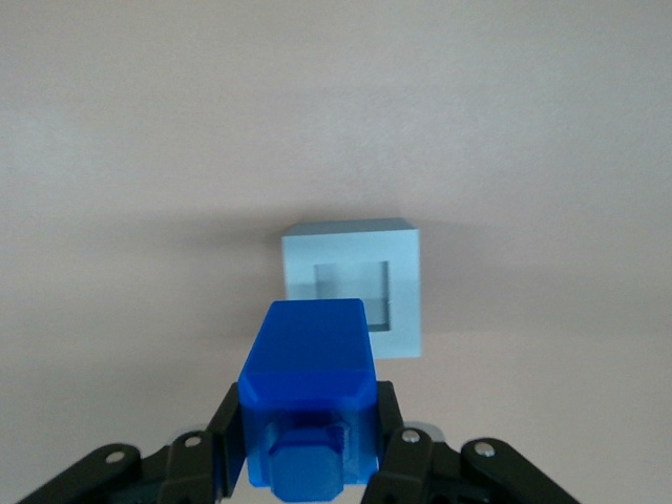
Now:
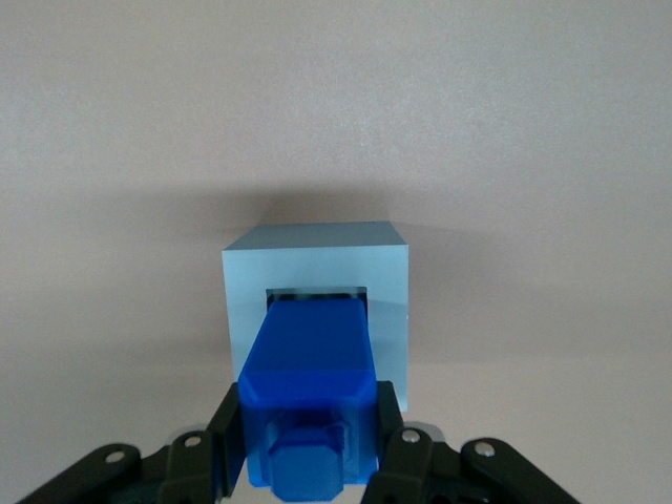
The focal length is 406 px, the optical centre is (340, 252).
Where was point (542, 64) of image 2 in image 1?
[517, 93]
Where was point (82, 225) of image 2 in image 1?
[160, 226]
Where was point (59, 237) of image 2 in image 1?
[141, 236]
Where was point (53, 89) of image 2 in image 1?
[141, 122]
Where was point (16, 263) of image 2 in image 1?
[107, 257]
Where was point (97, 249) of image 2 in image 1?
[171, 245]
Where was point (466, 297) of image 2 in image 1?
[465, 278]
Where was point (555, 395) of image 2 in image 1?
[542, 358]
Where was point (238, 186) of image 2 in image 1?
[283, 193]
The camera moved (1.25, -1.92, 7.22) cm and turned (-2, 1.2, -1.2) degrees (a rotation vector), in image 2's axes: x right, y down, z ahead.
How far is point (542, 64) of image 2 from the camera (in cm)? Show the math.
In image 1: (517, 93)
Lens distortion: small
Corrected for the turn = (517, 93) rotated by (2, -1.2, 1.2) degrees = (513, 82)
Parallax in x = 513 − 542 = -29 px
Pixels from centre = 513 − 340 = 173 px
Depth = (focal length × move right − pixels from centre × move ahead) ÷ parallax = (406 × 1.25 − 173 × 7.22) ÷ (-29) = (507.5 − 1249.06) ÷ (-29) = -741.56 ÷ (-29) = 25.6 cm
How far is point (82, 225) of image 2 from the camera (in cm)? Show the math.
In image 1: (160, 226)
Lens distortion: small
Corrected for the turn = (160, 226) rotated by (2, -1.2, 1.2) degrees = (150, 208)
Parallax in x = 150 − 82 = 68 px
Pixels from centre = 150 − 340 = -190 px
Depth = (focal length × move right − pixels from centre × move ahead) ÷ parallax = (406 × 1.25 − (-190) × 7.22) ÷ 68 = (507.5 − (-1371.8)) ÷ 68 = 1879.3 ÷ 68 = 27.6 cm
